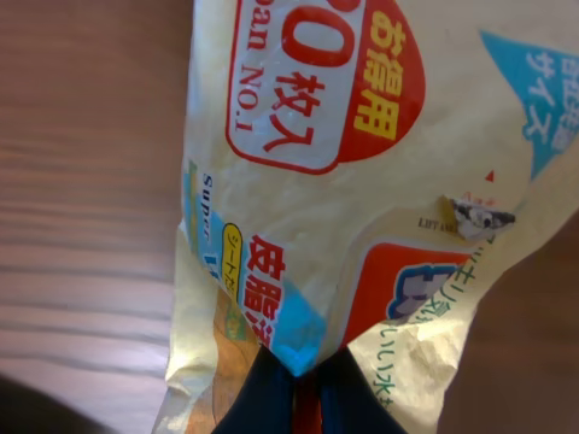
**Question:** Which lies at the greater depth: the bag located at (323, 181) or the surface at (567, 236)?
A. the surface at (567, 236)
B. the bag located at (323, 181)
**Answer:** A

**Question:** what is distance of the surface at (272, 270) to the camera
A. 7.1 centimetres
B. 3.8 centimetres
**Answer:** A

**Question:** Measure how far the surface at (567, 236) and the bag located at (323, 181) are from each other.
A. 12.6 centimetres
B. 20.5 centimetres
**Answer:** B

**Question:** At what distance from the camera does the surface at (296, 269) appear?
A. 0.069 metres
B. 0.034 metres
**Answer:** A

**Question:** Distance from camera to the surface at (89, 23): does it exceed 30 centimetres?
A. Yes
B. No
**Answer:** B

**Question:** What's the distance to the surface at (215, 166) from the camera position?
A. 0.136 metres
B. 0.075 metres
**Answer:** B

